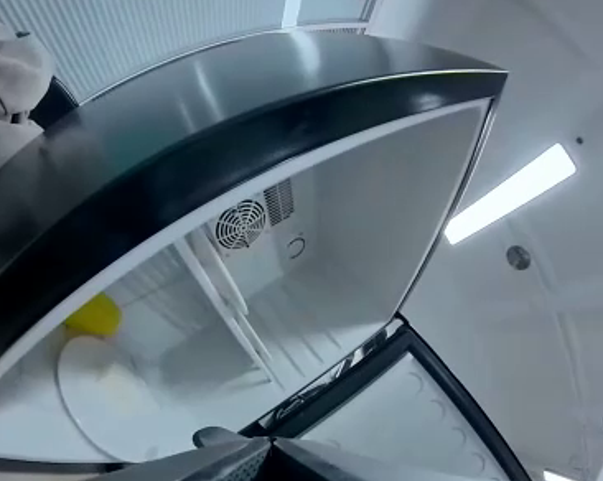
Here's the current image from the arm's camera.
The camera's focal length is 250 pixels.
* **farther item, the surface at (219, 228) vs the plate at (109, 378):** surface at (219, 228)
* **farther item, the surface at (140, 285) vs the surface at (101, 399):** surface at (140, 285)
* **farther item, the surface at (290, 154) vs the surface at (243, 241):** surface at (243, 241)
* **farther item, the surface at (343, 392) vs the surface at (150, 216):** surface at (343, 392)
